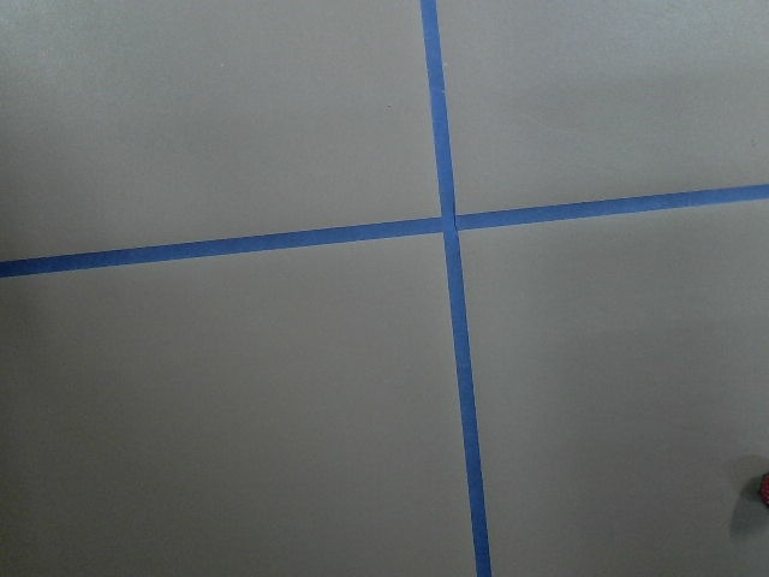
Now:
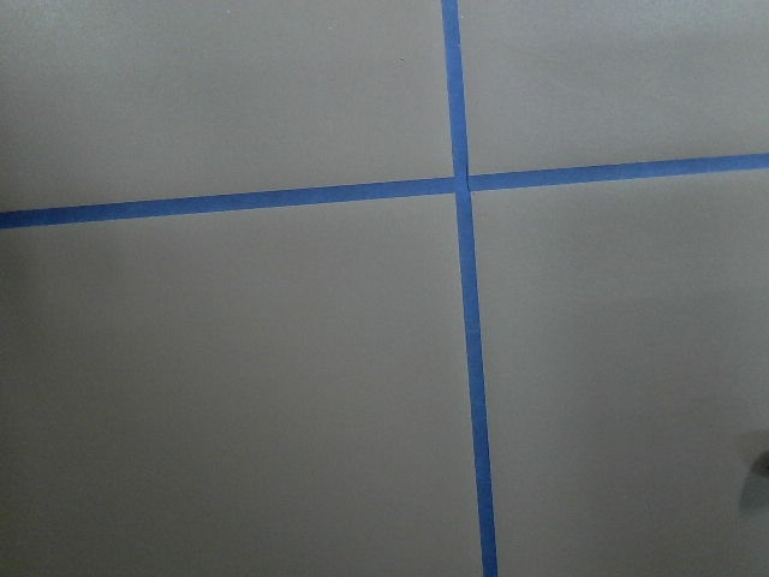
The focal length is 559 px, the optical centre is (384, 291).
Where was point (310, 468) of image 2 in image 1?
[309, 501]
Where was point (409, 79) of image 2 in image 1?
[396, 125]
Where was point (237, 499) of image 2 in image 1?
[238, 533]
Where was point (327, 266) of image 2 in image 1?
[321, 305]
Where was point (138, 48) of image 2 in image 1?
[136, 102]
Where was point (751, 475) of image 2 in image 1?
[741, 501]
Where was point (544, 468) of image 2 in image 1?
[537, 497]
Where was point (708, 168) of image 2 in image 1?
[689, 203]
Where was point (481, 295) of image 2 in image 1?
[471, 330]
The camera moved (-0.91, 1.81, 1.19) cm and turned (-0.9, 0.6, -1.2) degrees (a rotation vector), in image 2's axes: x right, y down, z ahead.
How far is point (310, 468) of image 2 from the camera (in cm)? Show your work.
Match in image 1: (309, 501)
Lens distortion: small
Corrected for the turn = (309, 501) rotated by (0.9, -0.6, 1.2) degrees = (299, 490)
Disparity in y = 490 - 468 = 22 px
Pixels from centre = 490 - 291 = 199 px
Depth = (focal length * move down - pixels from centre * move ahead) / disparity = (559 * 1.81 - 199 * 1.19) / 22 = (1011.79 - 236.81) / 22 = 774.98 / 22 = 35.2 cm
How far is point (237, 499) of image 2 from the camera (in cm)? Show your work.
Match in image 1: (238, 533)
Lens distortion: small
Corrected for the turn = (238, 533) rotated by (0.9, -0.6, 1.2) degrees = (228, 520)
Disparity in y = 520 - 499 = 21 px
Pixels from centre = 520 - 291 = 229 px
Depth = (focal length * move down - pixels from centre * move ahead) / disparity = (559 * 1.81 - 229 * 1.19) / 21 = (1011.79 - 272.51) / 21 = 739.28 / 21 = 35.2 cm
